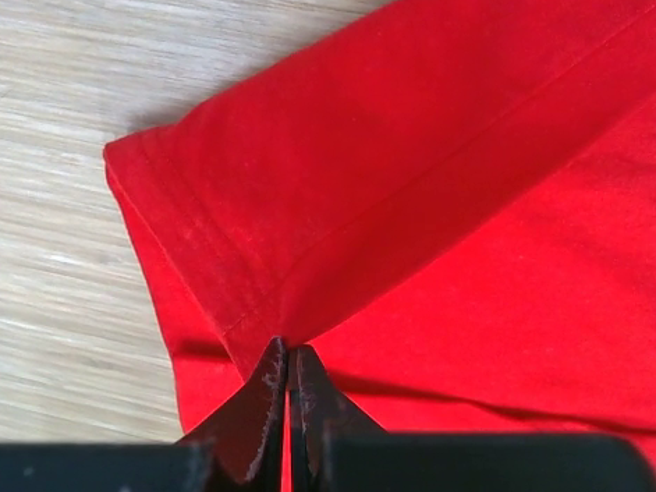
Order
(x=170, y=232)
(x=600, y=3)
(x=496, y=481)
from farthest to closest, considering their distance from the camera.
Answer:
(x=170, y=232)
(x=600, y=3)
(x=496, y=481)

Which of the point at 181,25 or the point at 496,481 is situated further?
the point at 181,25

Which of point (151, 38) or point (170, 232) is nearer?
point (151, 38)

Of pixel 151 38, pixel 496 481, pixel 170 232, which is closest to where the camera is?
pixel 496 481

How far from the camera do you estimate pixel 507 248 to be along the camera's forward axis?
20.7 centimetres

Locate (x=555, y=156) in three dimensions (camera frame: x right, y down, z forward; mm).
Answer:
(75, -29, 186)

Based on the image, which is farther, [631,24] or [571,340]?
[571,340]

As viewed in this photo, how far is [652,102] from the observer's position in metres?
0.175

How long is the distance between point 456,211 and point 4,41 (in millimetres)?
171

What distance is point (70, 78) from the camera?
195mm

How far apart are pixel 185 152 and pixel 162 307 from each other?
7.6 cm

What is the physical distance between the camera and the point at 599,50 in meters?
0.170

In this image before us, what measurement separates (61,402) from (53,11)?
20.8 cm

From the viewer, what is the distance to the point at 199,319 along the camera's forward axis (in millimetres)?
238

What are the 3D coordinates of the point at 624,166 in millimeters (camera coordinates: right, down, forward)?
(98, -26, 186)

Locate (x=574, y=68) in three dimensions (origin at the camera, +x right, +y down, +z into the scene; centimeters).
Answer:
(7.5, -5.4, 17.3)

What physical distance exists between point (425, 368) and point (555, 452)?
0.706ft

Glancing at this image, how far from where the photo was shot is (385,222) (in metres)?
0.208

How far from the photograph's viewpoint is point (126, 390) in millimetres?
281

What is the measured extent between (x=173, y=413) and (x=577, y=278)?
0.207m

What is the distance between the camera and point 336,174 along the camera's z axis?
0.198 meters

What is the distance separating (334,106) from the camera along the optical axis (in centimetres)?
18.4

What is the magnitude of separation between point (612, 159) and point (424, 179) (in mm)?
61
